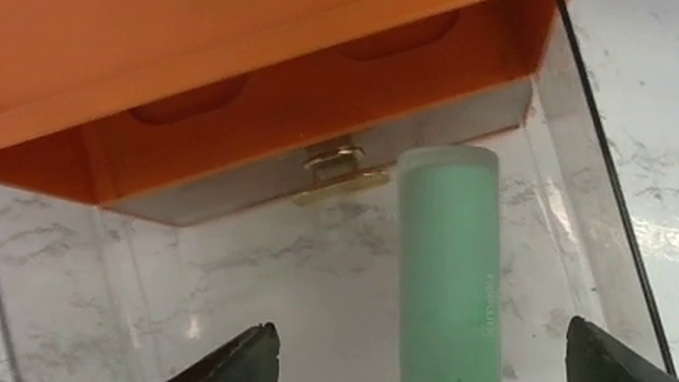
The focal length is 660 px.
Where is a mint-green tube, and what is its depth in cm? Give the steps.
Pixel: (449, 207)
Edges: (400, 351), (499, 350)
Size in pixels = sqrt((499 - 400)**2 + (351 - 350)**2) = 99 px
True size ~ 2.9 cm
Distance = focal length * true size / size in pixels = 660 * 2.9 / 99 = 19.3 cm
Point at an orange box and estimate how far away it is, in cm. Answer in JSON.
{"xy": [136, 22], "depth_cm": 16.0}
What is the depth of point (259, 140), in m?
0.223
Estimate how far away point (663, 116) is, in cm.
29.7
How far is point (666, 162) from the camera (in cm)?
29.6
